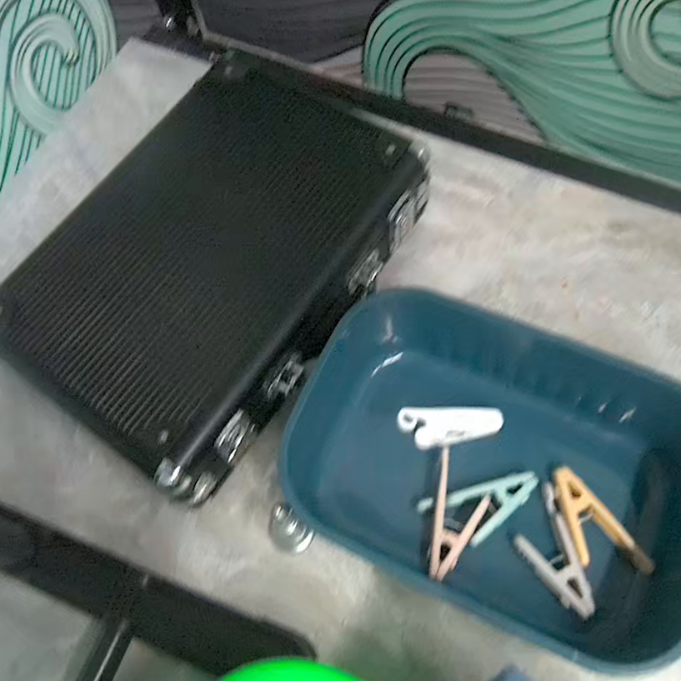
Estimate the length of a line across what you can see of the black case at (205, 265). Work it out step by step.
Actual size ≈ 28.4 cm
Edges: (80, 418), (335, 107)
Size in pixels = √((335 - 80)² + (418 - 107)²) = 402 px
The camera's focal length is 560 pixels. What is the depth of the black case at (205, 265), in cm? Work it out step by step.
Distance from the camera = focal length × actual size / size in pixels = 560 × 28.4 / 402 = 39.6 cm
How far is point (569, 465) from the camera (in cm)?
37.6
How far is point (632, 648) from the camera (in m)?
0.30
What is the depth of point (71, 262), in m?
0.40
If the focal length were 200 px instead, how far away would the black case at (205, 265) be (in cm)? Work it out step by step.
Distance from the camera = focal length × actual size / size in pixels = 200 × 28.4 / 402 = 14.1 cm
